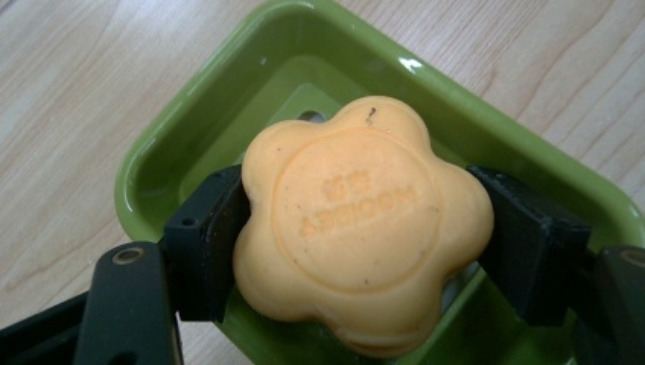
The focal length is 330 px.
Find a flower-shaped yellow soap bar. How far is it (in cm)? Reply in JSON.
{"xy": [370, 224], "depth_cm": 5.7}
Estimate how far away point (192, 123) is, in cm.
8.8
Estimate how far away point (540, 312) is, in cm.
6.2
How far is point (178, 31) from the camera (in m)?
0.14
